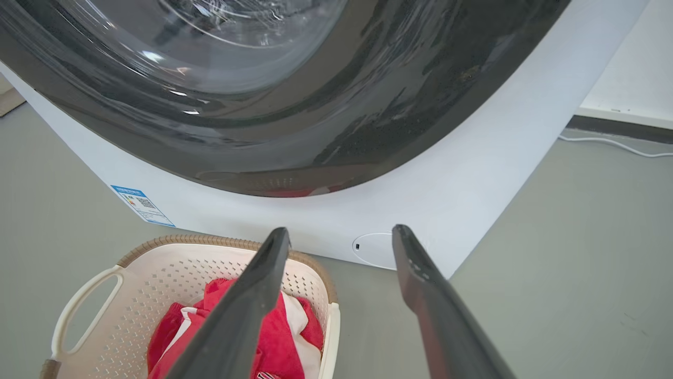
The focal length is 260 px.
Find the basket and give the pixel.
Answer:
(157,273)

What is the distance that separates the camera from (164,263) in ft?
1.079

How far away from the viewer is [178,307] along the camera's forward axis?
358 millimetres
